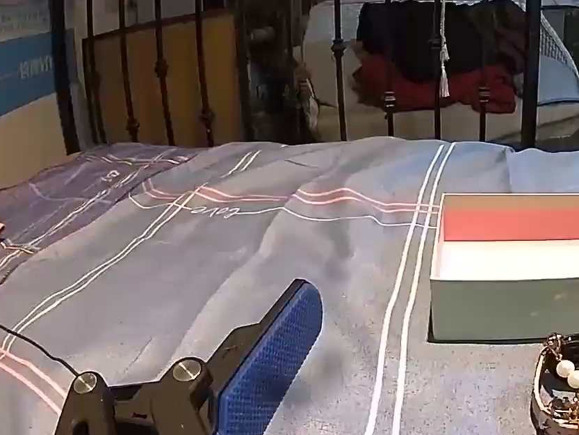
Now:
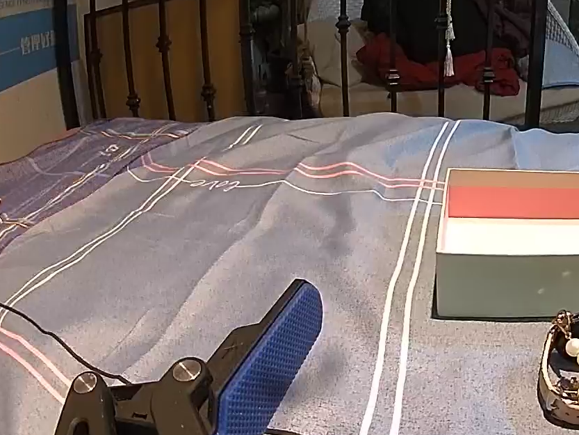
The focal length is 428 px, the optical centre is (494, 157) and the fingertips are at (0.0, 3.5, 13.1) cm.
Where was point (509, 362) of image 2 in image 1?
[503, 384]
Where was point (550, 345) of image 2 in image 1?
[541, 366]
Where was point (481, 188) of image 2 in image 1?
[476, 212]
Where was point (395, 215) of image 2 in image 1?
[392, 240]
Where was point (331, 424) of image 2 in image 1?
out of view
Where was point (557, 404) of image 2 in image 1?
[548, 423]
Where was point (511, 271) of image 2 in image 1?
[505, 295]
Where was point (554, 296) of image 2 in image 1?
[547, 318]
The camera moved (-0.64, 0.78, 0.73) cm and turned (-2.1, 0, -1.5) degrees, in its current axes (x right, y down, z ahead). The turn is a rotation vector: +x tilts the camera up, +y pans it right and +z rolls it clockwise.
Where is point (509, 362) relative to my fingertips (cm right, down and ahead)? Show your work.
Match in image 1: (503, 384)
Lens distortion: large, but it mostly cancels out here
With the camera's turn undone = (503, 384) rotated by (2.1, 0, 1.5) degrees = (497, 364)
Shift in x = 497 - 509 = -12 px
Pixels from centre = 497 - 494 = 3 px
Depth = (focal length * move right - pixels from centre * move ahead) / shift = (428 * (-0.64) - 3 * 0.73) / (-12) = (-273.92 - 2.19) / (-12) = -276.11 / (-12) = 23.0 cm
Right of the camera: about 0.9 cm
Down from the camera: about 12.0 cm
From the fingertips = (right, down, depth) - fingertips = (0.9, 12.0, 23.0) - (0.0, 3.5, 13.1) = (0.9, 8.5, 9.9) cm
Would closing now pinch that exact spot? no
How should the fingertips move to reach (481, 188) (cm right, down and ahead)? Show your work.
Match in image 1: (476, 212)
Lens distortion: small
With the camera's turn undone = (476, 212) rotated by (2.1, 0, 1.5) degrees = (475, 196)
Shift in y = 196 - 188 = 8 px, too small to triangulate
Depth by eye: about 38.9 cm
Right of the camera = (x - centre x) * depth / focal length = (481 - 494) * 38.9 / 428 = -1.2 cm
Down from the camera = (y - centre y) * depth / focal length = (188 - 157) * 38.9 / 428 = 2.8 cm
From the fingertips = (right, down, depth) - fingertips = (-1.2, 2.8, 38.9) - (0.0, 3.5, 13.1) = (-1.2, -0.7, 25.8) cm
Would closing now pinch that exact spot? no
